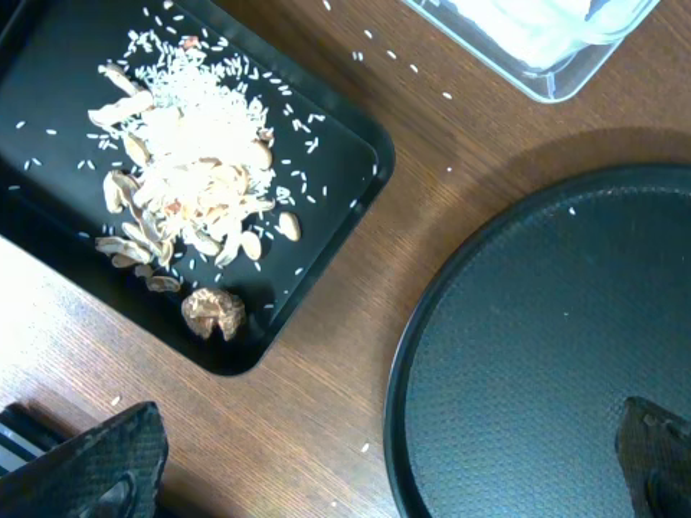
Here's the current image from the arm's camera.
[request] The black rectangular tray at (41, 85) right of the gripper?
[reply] no
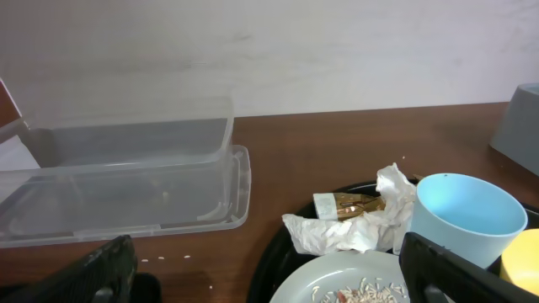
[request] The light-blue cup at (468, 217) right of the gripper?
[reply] yes
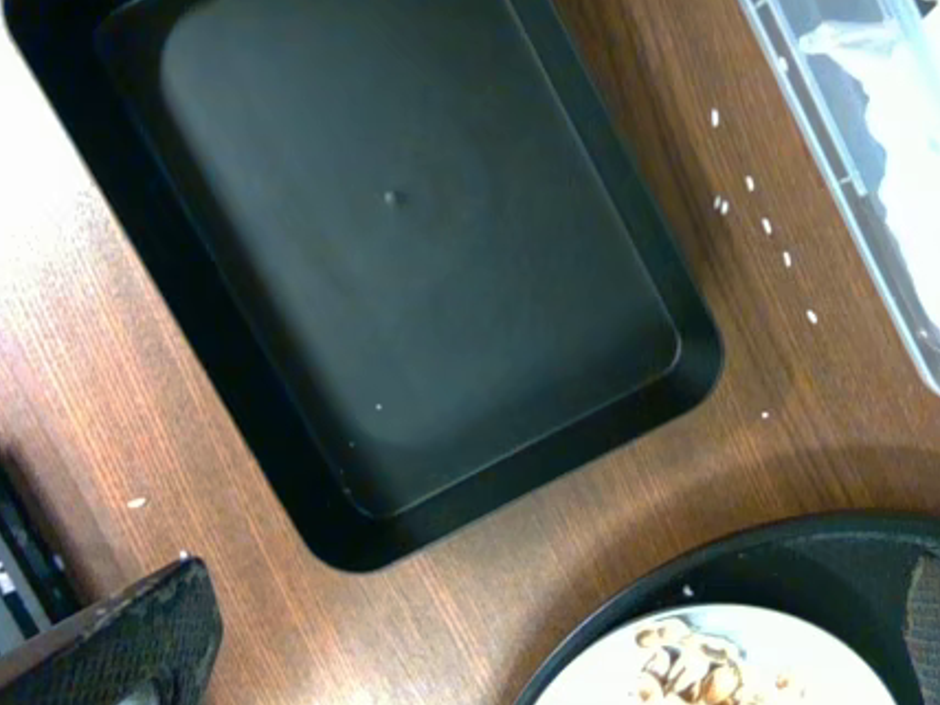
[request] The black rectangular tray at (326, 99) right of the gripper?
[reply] no
